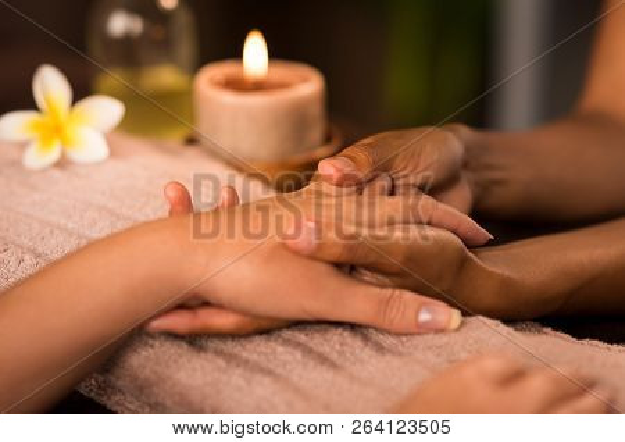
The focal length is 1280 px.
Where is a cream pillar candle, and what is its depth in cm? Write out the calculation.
Pixel: (260, 106)
Endpoints: (195, 93), (325, 117)
Apparent size = √((325 − 195)² + (117 − 93)²) = 132 px
True size ≈ 7.6 cm
Distance = focal length × true size / apparent size = 1280 × 7.6 / 132 = 73.7 cm
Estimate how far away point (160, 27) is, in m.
0.826
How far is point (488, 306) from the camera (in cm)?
57.3
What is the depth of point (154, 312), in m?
0.545
